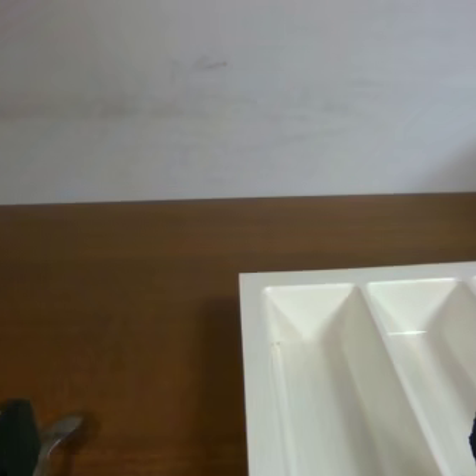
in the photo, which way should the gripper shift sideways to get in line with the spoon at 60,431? left
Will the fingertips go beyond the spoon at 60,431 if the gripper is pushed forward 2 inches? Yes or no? No
